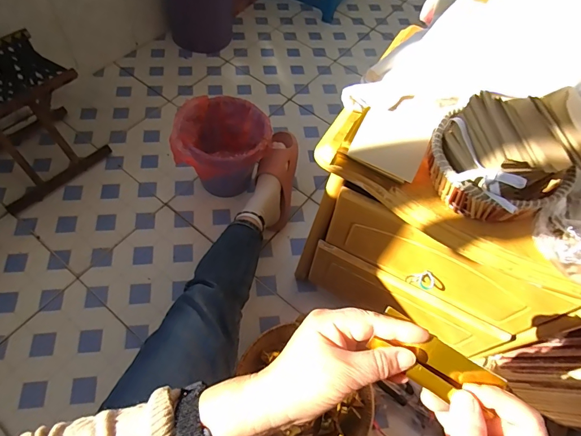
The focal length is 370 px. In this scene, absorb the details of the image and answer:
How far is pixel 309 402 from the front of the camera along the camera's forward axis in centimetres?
27.3

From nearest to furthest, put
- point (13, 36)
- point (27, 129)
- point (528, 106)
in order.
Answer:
point (528, 106), point (13, 36), point (27, 129)

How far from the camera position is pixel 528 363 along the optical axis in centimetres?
74.9

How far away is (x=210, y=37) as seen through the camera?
4.773 feet

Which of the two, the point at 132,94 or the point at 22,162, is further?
the point at 132,94

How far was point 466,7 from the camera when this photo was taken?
1.690 ft

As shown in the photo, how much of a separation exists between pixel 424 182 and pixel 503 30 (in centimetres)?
22.4

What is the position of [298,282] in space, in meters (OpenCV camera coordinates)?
(0.019, 0.175, 0.993)

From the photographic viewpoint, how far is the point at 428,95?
578 millimetres

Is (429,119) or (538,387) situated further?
(538,387)

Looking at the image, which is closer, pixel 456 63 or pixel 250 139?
pixel 456 63

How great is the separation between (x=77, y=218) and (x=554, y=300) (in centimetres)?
108.8

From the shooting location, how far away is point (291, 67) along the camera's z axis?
1.456 m

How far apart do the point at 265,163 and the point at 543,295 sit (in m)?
0.670

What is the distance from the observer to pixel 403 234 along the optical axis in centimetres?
60.5

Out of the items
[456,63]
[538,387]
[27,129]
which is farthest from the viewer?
[27,129]

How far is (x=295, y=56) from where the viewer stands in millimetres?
1514

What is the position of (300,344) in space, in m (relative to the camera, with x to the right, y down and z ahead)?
(0.007, 0.101, 0.296)

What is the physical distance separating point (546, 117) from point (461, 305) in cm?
36.1

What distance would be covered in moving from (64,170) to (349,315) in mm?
1088

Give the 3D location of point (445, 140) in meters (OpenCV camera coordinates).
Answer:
(0.199, -0.101, 0.493)

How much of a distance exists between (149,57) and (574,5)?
1336 mm

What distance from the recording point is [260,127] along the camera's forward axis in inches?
38.39
